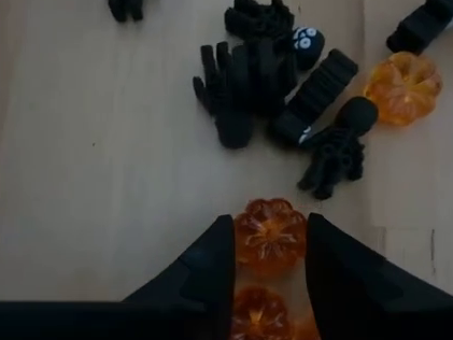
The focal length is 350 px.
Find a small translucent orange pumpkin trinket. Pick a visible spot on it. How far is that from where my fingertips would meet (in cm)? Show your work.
Where the fingertips would meet: pixel (263, 230), depth ≈ 10.9 cm
Small translucent orange pumpkin trinket: pixel (402, 89), depth ≈ 11.1 cm
Forward = object depth - fingertip depth = 11.1 - 10.9 = 0.2 cm
Right of the fingertips ≈ 4.5 cm
Down from the fingertips ≈ -4.4 cm
Distance = √(forward² + right² + down²) = √(0.2² + 4.5² + (-4.4)²) = 6.3 cm
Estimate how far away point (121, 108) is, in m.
0.120
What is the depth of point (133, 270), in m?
0.109
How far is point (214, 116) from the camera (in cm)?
11.7
